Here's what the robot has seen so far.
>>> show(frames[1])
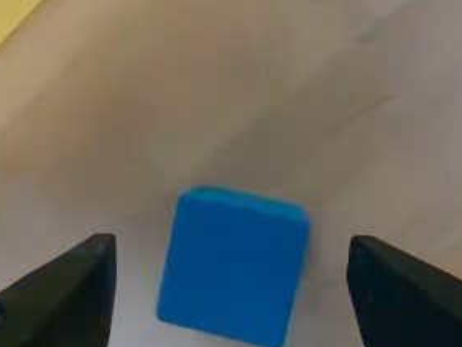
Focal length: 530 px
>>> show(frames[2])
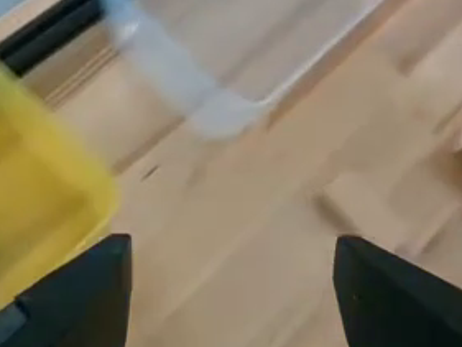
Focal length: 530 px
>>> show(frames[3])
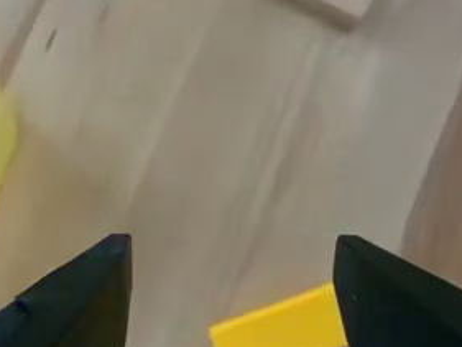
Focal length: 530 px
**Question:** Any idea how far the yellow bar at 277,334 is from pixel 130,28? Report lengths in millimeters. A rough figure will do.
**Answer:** 175 mm.

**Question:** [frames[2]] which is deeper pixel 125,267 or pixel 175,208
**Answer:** Pixel 175,208.

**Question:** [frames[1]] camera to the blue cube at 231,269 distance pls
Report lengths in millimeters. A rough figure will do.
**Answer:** 130 mm.

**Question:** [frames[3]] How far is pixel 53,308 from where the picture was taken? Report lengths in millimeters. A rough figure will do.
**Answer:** 70 mm.

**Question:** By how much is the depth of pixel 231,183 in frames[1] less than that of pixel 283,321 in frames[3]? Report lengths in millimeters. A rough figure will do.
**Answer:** 119 mm.

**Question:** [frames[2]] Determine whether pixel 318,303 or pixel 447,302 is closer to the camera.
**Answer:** Pixel 447,302.

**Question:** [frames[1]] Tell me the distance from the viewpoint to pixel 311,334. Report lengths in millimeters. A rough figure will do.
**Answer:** 145 mm.

